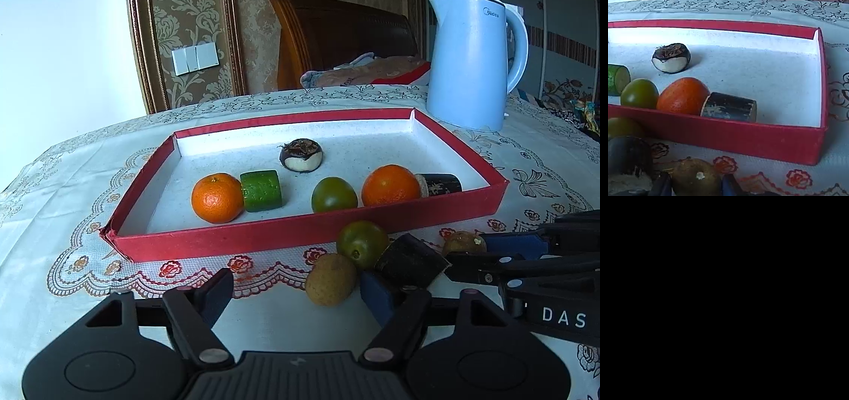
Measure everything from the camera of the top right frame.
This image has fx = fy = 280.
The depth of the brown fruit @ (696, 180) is 13.4 cm.
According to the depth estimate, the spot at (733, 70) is 30.2 cm from the camera.
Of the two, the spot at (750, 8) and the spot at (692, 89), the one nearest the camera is the spot at (692, 89).
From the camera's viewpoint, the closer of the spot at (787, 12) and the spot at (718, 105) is the spot at (718, 105).
